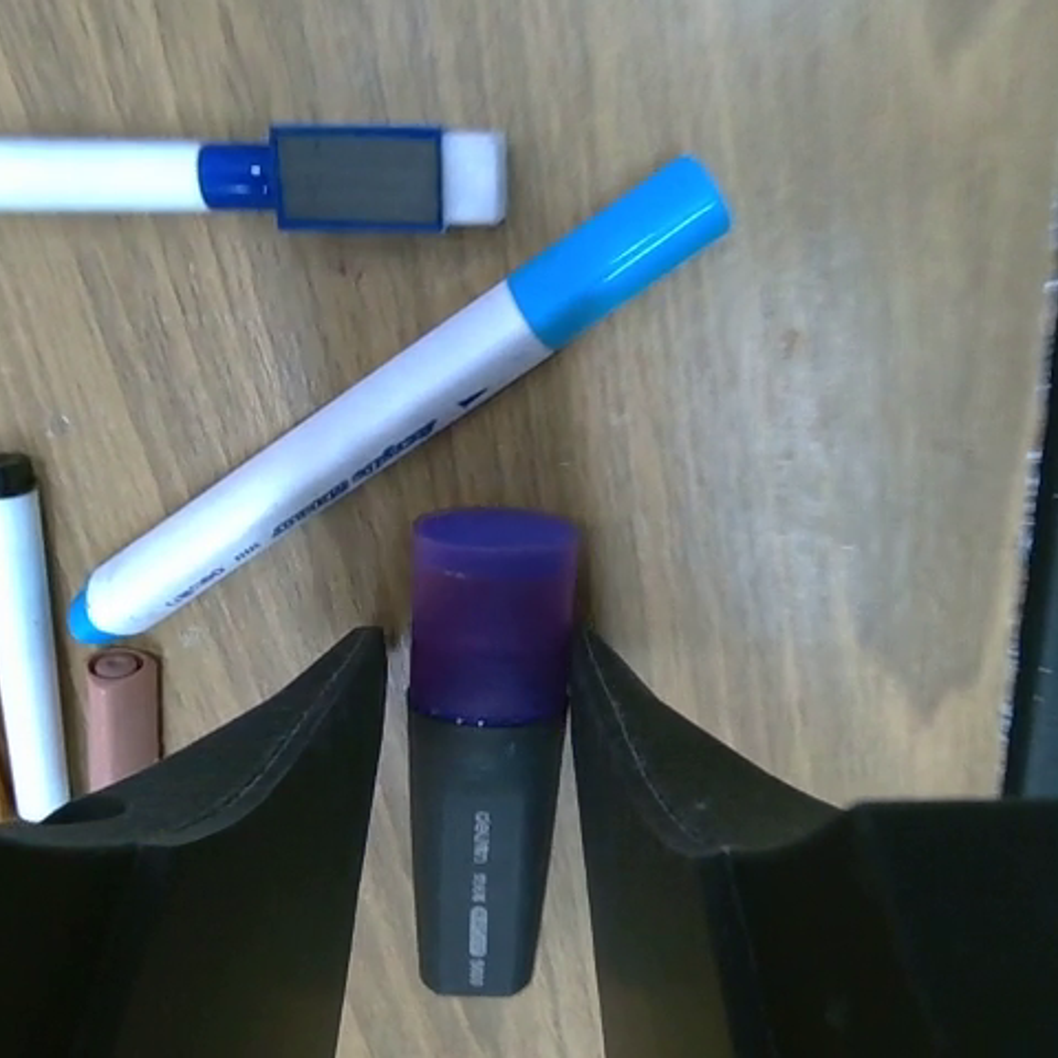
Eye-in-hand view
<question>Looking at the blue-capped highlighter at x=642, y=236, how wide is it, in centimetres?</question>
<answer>1.3 centimetres</answer>
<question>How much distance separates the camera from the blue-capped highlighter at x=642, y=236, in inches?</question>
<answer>4.5 inches</answer>
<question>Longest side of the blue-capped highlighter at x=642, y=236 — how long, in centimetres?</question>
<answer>12.2 centimetres</answer>
